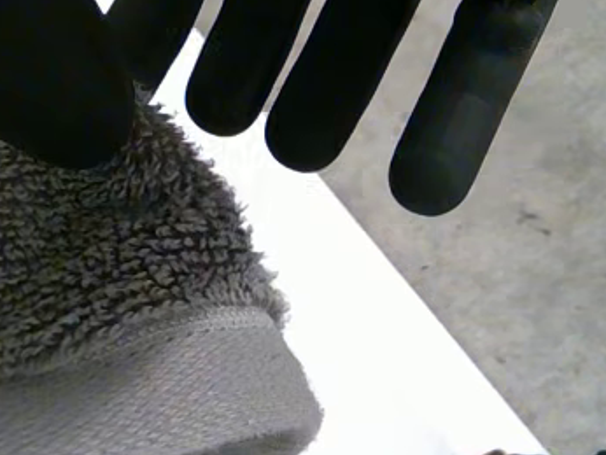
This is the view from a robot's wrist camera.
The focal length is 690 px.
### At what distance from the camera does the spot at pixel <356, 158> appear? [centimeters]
Roughly 57.7 cm.

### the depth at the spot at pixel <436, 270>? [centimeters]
Somewhere near 58.5 cm.

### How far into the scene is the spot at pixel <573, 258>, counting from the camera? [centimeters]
Maybe 55.8 cm.

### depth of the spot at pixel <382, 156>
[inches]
Maybe 22.5 in.

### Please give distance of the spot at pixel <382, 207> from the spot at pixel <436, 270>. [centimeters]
That's roughly 6.8 cm.

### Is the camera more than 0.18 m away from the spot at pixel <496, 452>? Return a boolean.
True

